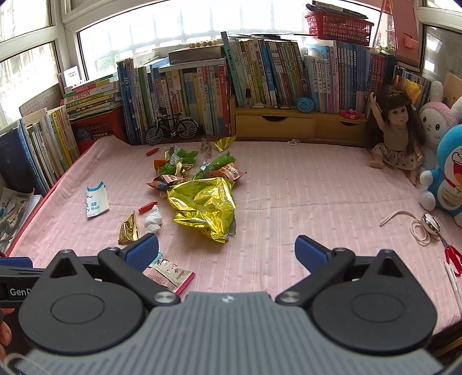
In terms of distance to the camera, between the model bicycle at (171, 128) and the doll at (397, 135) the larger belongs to the model bicycle.
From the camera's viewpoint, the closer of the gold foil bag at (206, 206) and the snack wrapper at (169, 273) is the snack wrapper.
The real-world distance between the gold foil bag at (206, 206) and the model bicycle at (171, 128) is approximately 39cm.
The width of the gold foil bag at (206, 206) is 12cm.
